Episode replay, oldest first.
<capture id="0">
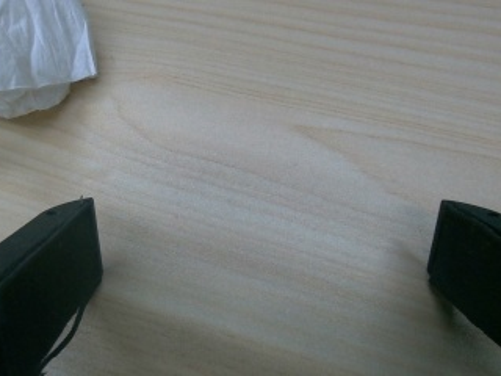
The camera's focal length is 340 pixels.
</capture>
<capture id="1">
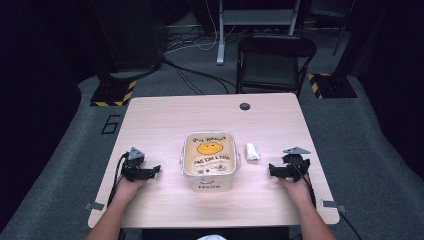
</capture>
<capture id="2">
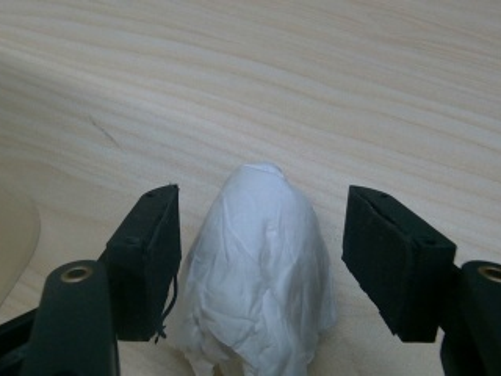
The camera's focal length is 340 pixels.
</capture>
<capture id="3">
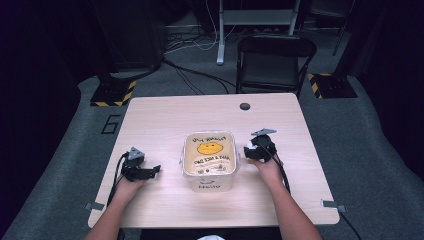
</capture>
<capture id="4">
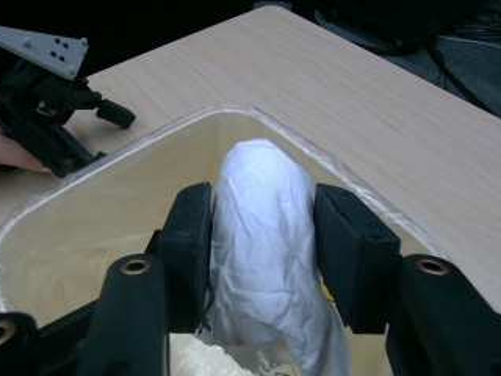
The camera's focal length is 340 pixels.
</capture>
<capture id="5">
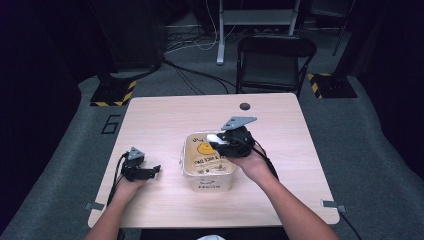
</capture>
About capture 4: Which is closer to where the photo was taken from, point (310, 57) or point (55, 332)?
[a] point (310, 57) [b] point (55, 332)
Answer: [b]
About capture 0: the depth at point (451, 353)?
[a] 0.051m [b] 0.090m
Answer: [b]
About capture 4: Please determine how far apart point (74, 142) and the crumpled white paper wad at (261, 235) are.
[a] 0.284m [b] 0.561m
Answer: [a]
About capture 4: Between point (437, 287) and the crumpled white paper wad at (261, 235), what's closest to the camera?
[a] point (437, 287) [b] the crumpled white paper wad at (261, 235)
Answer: [a]
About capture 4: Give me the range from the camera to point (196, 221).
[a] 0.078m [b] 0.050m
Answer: [a]
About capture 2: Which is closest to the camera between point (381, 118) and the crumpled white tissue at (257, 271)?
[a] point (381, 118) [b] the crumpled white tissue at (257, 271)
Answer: [b]
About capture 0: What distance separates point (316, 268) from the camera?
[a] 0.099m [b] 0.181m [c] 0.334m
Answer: [a]
